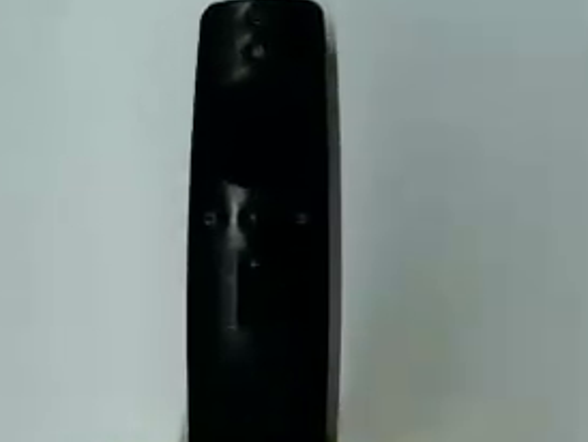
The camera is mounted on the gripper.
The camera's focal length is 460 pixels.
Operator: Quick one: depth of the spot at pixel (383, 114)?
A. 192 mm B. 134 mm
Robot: B
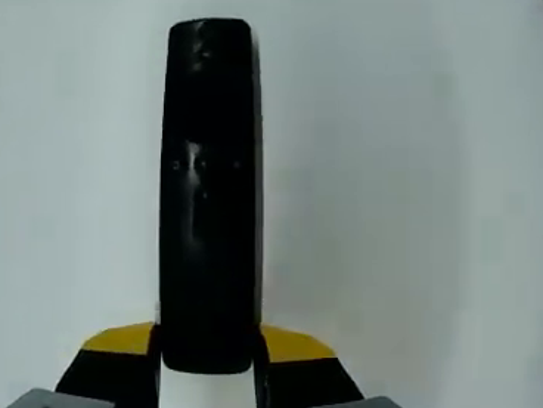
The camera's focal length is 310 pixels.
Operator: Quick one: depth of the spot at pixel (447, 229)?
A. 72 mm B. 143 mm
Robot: B
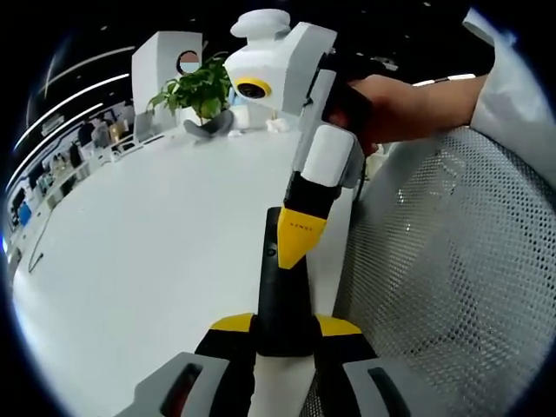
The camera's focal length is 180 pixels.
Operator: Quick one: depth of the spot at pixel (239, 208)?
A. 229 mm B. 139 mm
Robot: A
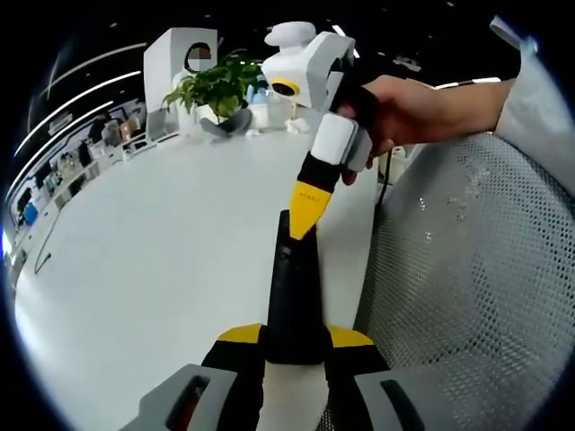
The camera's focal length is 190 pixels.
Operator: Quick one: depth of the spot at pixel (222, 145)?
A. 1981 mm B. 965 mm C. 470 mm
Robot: C
